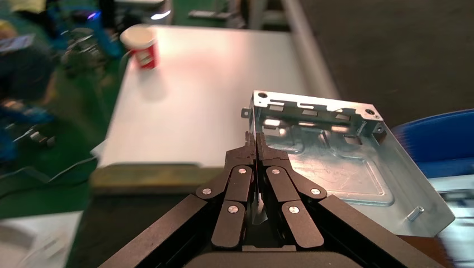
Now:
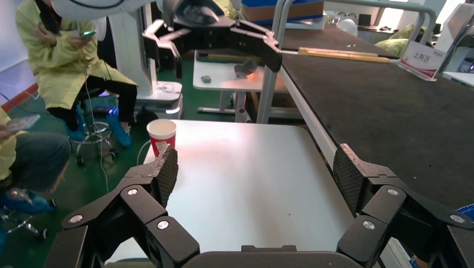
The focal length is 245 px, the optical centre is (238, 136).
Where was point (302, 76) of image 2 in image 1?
out of view
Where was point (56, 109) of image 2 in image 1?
[27, 12]
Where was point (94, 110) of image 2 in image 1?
[72, 14]
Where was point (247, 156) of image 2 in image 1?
[233, 67]
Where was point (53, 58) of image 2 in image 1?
out of view
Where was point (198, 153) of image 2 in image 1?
[182, 64]
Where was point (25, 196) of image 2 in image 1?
[23, 106]
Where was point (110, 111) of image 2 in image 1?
[91, 16]
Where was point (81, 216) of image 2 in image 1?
on the gripper
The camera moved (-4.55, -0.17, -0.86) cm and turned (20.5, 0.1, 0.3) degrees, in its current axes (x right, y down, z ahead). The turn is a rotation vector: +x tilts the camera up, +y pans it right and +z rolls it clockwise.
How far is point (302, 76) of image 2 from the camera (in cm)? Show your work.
Match in image 1: out of view, so can't triangulate
Estimated depth ~ 85.3 cm
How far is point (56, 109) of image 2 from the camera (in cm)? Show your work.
Match in image 1: (27, 12)
Lens distortion: small
With the camera's turn undone = (27, 12) rotated by (-20.5, -0.1, -0.3) degrees = (47, 110)
Parallax in x = 47 - 56 = -9 px, too small to triangulate
Estimated depth ~ 167.7 cm
